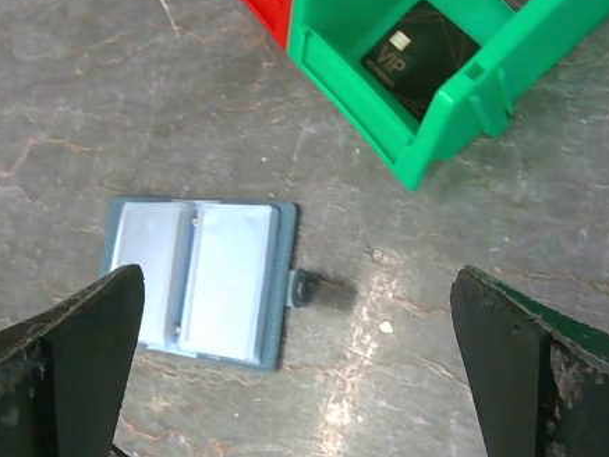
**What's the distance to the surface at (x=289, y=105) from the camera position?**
361mm

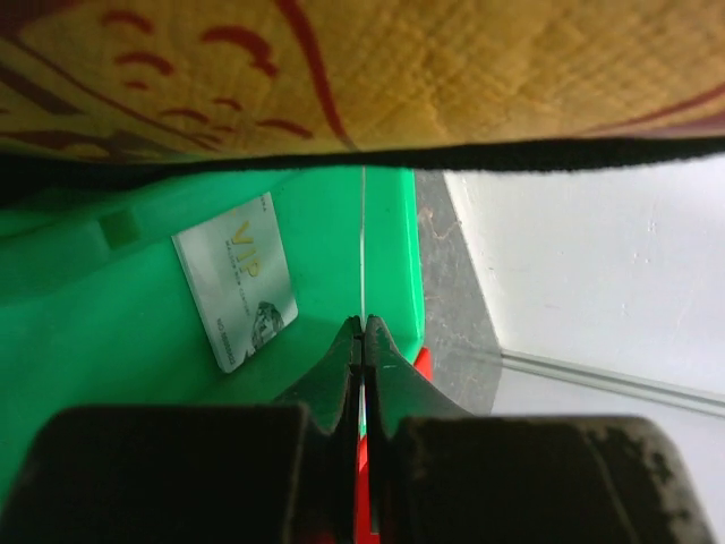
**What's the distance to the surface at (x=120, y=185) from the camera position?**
90mm

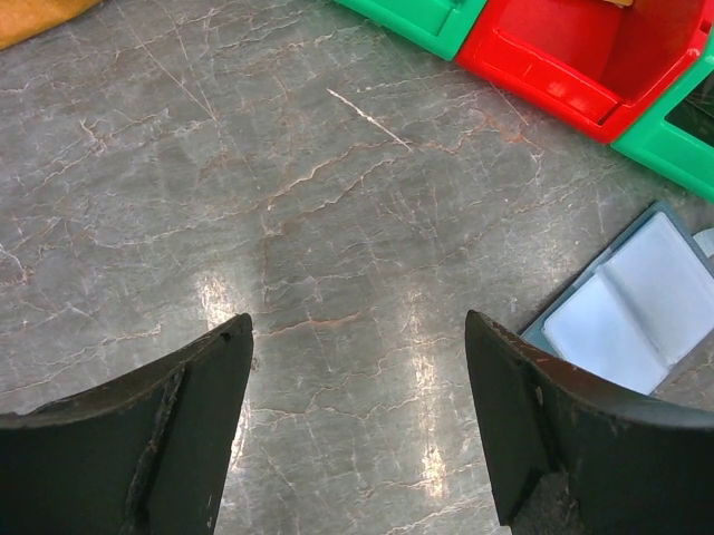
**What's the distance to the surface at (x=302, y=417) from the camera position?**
281mm

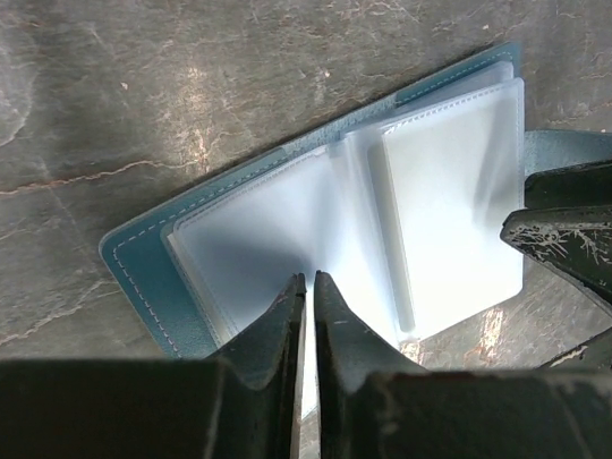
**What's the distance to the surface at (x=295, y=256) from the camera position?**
144mm

